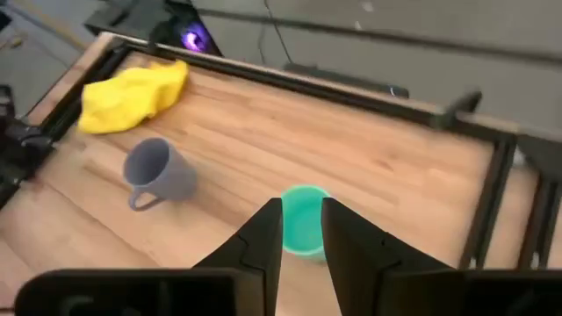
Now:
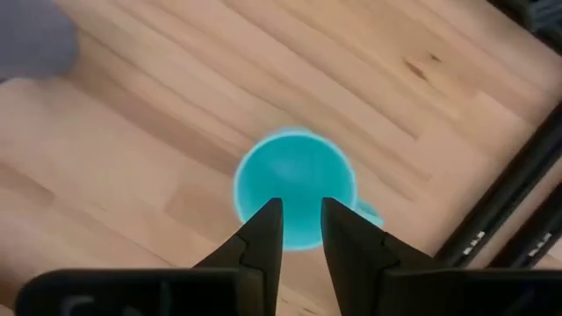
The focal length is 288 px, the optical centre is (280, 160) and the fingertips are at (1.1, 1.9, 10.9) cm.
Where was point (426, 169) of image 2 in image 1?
[410, 222]
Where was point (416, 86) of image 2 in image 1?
[386, 173]
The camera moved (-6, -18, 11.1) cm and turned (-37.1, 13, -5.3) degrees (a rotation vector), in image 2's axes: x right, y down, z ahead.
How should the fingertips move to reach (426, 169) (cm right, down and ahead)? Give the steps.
In image 1: (410, 222)
Lens distortion: small
Without the rotation = (410, 222) rotated by (37.1, -13, 5.3) degrees = (344, 37)
Shift in y = 37 - 169 = -132 px
Pixels from centre = 37 - 160 = -123 px
Depth = (focal length * move down - pixels from centre * move ahead) / shift = (288 * (-18) - (-123) * 11.1) / (-132) = (-5184 - (-1365.3)) / (-132) = -3818.7 / (-132) = 28.9 cm
Right of the camera ≈ 14.8 cm
Down from the camera ≈ 1.0 cm
Offset = (right, down, depth) - fingertips = (14.8, 1.0, 28.9) - (1.1, 1.9, 10.9) = (13.7, -0.9, 18.0) cm
Would the fingertips close on that exact spot? no
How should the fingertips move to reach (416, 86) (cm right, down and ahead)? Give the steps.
In image 1: (386, 173)
Lens distortion: small
Without the rotation = (386, 173) rotated by (37.1, -13, 5.3) degrees = (335, -24)
Shift in y = -24 - 86 = -110 px
Pixels from centre = -24 - 160 = -184 px
Depth = (focal length * move down - pixels from centre * move ahead) / shift = (288 * (-18) - (-184) * 11.1) / (-110) = (-5184 - (-2042.4)) / (-110) = -3141.6 / (-110) = 28.6 cm
Right of the camera ≈ 13.7 cm
Down from the camera ≈ -7.4 cm
Offset = (right, down, depth) - fingertips = (13.7, -7.4, 28.6) - (1.1, 1.9, 10.9) = (12.6, -9.3, 17.7) cm
Would the fingertips close on that exact spot? no
